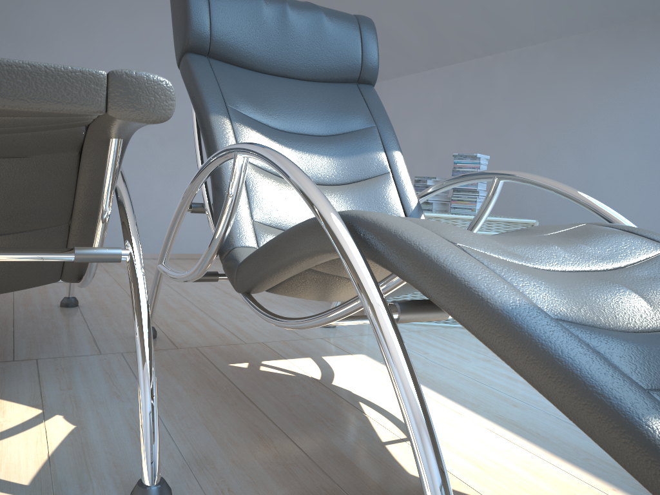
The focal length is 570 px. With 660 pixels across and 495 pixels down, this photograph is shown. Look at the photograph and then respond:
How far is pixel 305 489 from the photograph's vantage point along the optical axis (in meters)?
1.11

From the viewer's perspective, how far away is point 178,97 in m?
4.13

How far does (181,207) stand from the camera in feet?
5.40

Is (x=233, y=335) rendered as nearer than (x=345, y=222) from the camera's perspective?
No

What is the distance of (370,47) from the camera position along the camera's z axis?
2.08 metres

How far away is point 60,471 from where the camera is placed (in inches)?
43.9

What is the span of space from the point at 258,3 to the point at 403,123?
267cm

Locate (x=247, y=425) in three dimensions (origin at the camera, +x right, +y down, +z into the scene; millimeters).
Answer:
(-199, 433, 1387)

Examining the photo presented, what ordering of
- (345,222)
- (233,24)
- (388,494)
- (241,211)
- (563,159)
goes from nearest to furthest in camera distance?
(345,222), (388,494), (241,211), (233,24), (563,159)

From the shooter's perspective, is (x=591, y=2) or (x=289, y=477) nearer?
(x=289, y=477)

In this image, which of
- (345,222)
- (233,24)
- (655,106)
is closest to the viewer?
(345,222)

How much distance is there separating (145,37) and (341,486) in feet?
12.1

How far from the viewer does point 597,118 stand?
2.96m

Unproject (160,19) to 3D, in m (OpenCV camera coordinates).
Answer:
(-1.19, -1.60, 4.01)

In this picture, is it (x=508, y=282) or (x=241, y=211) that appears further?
(x=241, y=211)

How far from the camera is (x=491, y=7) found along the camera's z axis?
3.21m

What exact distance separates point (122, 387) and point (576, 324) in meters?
1.28

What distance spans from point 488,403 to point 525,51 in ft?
8.09

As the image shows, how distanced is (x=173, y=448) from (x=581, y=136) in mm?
2668

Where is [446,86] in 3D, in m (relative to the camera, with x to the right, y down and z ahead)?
(0.81, -1.13, 4.00)

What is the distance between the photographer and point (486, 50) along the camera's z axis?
11.8ft

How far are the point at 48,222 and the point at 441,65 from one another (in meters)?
3.31

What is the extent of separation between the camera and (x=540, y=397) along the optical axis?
5.67 ft
